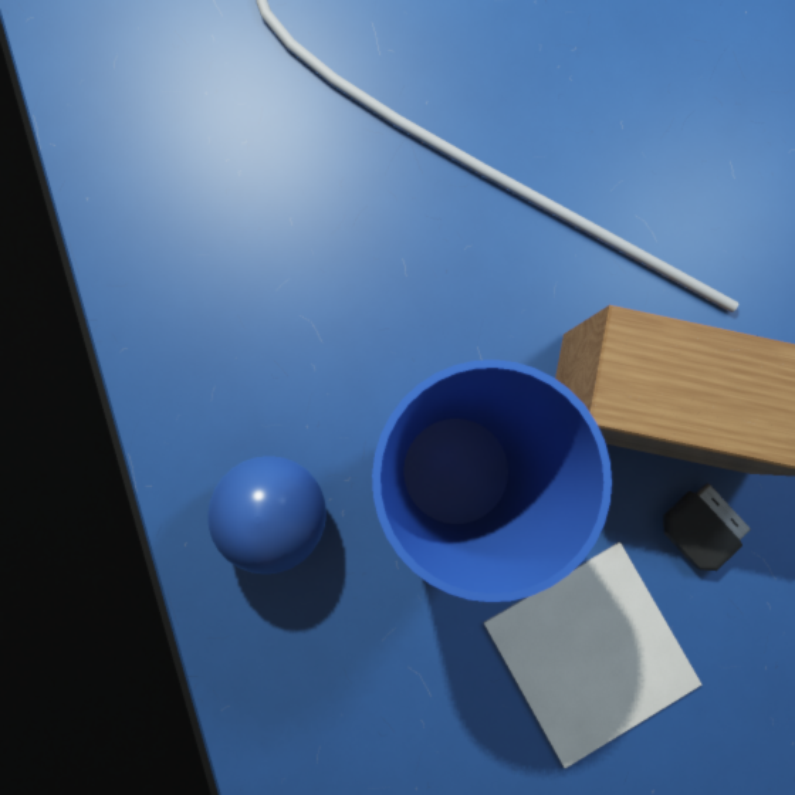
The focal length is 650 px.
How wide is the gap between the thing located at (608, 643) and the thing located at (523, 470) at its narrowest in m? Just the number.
0.045
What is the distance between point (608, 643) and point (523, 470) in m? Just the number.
0.107
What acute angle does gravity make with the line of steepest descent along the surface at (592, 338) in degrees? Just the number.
0
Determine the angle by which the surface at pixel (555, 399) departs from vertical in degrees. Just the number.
7
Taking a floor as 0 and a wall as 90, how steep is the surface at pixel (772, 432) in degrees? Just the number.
0
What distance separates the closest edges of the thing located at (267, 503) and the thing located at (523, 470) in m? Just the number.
0.035
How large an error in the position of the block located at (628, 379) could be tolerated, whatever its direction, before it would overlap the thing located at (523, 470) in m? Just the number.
0.014
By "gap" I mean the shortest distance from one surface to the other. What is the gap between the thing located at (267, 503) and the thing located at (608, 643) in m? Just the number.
0.100
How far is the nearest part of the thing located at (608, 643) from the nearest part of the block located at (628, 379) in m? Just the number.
0.051
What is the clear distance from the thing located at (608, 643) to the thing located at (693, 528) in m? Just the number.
0.023
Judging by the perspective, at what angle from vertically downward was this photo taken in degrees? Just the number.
5
